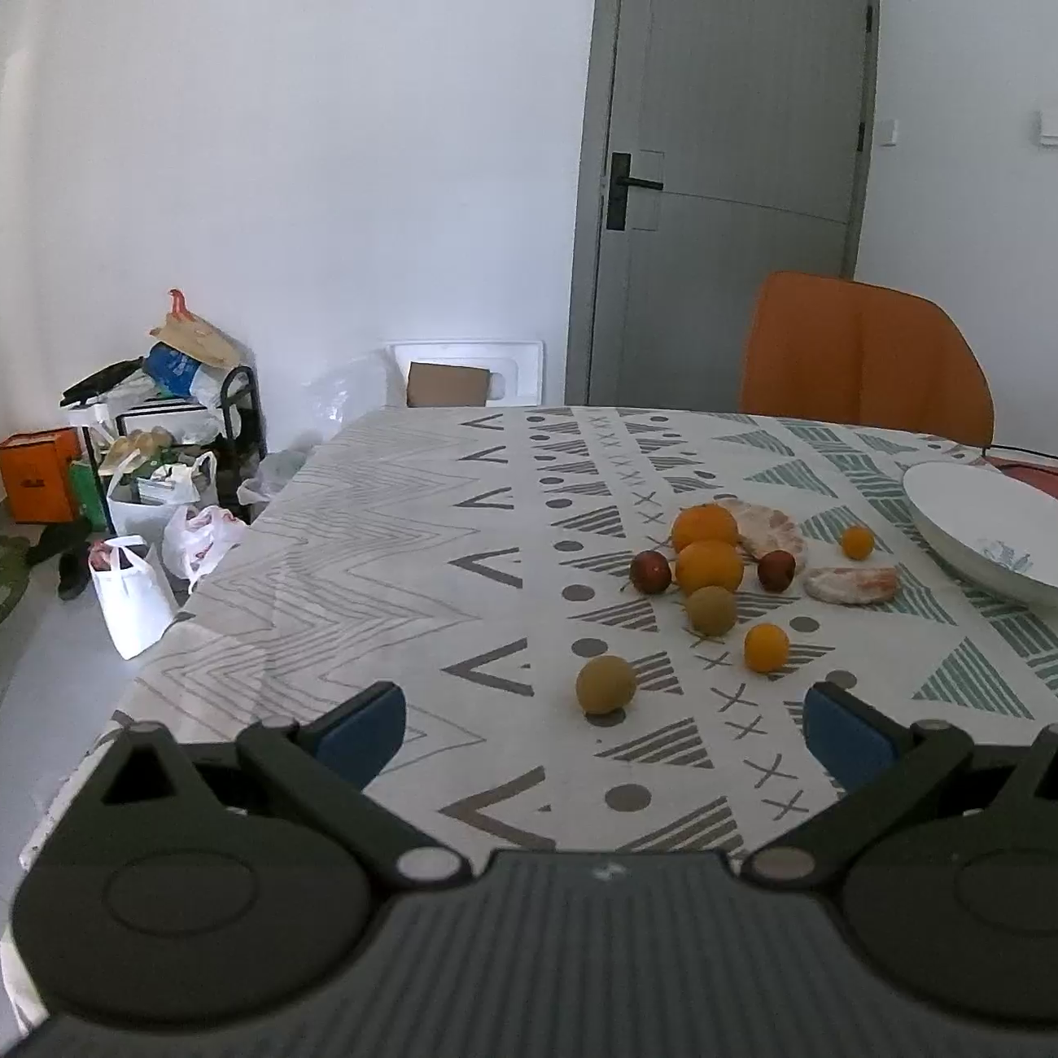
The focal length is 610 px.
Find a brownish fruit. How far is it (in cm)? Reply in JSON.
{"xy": [652, 574], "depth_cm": 34.6}
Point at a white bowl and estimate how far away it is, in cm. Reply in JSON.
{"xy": [1018, 541], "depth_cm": 44.2}
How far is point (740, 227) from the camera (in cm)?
162.7
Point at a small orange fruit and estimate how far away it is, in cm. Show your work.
Position in the image: (765, 640)
Edges: (766, 622), (766, 673)
Span in the image = 673 - 622 = 51 px
Actual span: about 2.6 cm
Distance = focal length * actual span / span in the image = 610 * 2.6 / 51 = 31.1 cm
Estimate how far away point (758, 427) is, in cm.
62.5
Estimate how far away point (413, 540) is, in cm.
38.1
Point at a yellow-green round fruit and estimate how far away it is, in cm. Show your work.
Position in the image: (606, 681)
Edges: (576, 693), (635, 674)
Span in the image = sqrt((635 - 576)^2 + (693 - 674)^2) = 62 px
Actual span: about 2.8 cm
Distance = focal length * actual span / span in the image = 610 * 2.8 / 62 = 27.5 cm
